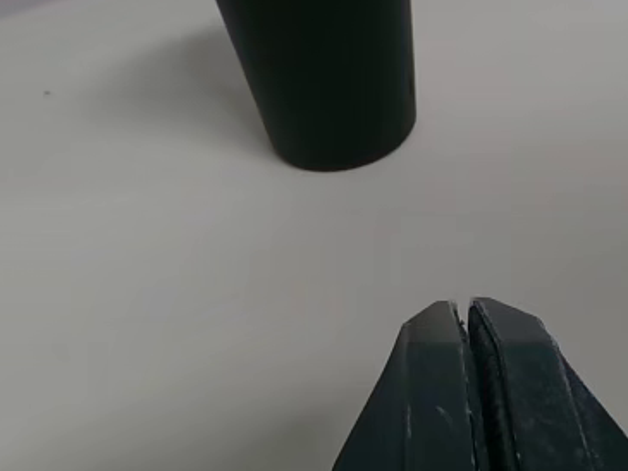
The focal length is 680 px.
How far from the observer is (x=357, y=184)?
23.5 cm

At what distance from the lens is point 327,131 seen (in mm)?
240

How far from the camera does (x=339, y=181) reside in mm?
238

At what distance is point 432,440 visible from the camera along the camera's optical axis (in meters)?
0.064

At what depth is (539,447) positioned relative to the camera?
0.061 meters

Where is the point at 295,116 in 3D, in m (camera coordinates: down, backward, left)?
(-0.042, -0.242, 0.006)

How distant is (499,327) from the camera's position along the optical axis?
7.8 centimetres

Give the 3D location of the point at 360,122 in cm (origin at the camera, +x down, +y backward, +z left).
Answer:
(-3.9, -23.8, -1.6)

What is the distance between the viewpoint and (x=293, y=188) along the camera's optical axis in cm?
24.0

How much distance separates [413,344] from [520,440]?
18mm

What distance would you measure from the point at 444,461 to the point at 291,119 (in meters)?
0.193

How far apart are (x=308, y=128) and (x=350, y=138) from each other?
15 millimetres

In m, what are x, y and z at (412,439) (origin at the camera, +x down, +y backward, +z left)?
(0.020, -0.064, -0.009)

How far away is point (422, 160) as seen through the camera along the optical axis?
23.8 cm

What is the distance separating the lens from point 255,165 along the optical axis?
0.254m
